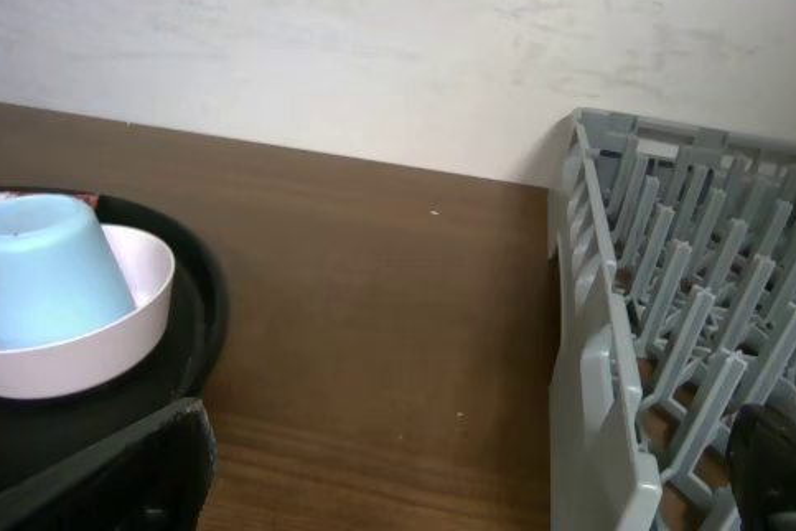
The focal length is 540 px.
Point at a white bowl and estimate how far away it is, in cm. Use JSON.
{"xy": [48, 371], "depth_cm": 26.3}
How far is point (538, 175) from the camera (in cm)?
61.5
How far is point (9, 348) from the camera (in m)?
0.268
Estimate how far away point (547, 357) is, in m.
0.371
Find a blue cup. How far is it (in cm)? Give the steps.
Pixel: (48, 292)
Opposite edges: (25, 197), (61, 341)
Size in the image = sqrt((61 - 25)^2 + (341 - 197)^2) = 148 px
Actual size ≈ 7.7 cm
Distance from the camera = focal length * actual size / size in the image = 540 * 7.7 / 148 = 28.1 cm
